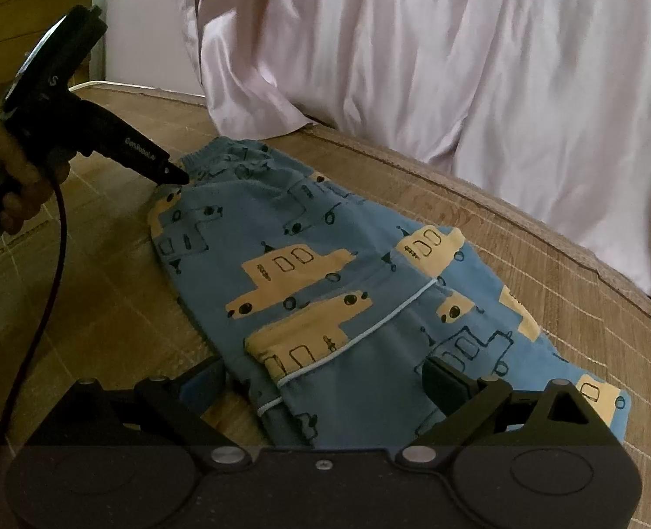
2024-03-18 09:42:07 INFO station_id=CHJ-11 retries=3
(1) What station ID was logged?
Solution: The logged station ID is CHJ-11.
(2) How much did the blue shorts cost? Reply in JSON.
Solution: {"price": null, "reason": "The photo doesn't show what the shorts cost, so I can't tell."}
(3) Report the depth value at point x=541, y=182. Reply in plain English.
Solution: Point x=541, y=182 sits about 35.5 centimeters away.
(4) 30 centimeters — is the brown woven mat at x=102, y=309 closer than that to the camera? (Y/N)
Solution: Y.
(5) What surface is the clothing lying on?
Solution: A brown woven mat
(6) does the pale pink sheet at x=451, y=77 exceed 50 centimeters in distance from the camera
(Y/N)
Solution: N.
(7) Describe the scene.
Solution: Blue shorts printed with yellow cars and dark car outlines lie on a brown mat, with a pale pink cloth hanging behind them. At the left, a hand holds a black device with a cable, and the dark gripper fills the bottom edge.
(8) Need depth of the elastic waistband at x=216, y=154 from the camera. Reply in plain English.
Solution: Maybe 30.5 centimeters.
